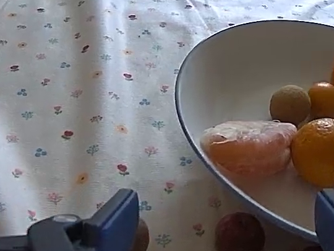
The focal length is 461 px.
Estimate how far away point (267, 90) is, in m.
0.31
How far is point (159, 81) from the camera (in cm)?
31.9
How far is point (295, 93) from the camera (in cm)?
28.9
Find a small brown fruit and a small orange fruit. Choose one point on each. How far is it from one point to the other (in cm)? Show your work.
Small brown fruit: pixel (290, 103), depth ≈ 28.8 cm
Small orange fruit: pixel (324, 98), depth ≈ 29.7 cm
Difference in the image plane ≈ 2.4 cm
Depth difference = 29.7 − 28.8 = 0.9 cm
Straight-line distance = √(difference in the image plane² + depth difference²) = √(2.4² + 0.9²) = 2.6 cm
